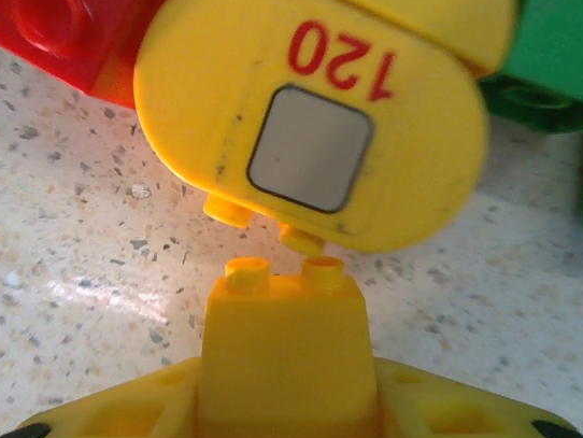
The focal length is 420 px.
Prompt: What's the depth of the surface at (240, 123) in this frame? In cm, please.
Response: Roughly 7.2 cm.

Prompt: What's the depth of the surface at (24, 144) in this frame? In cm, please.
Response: Roughly 10.2 cm.

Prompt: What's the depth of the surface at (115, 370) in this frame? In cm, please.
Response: Roughly 11.2 cm.

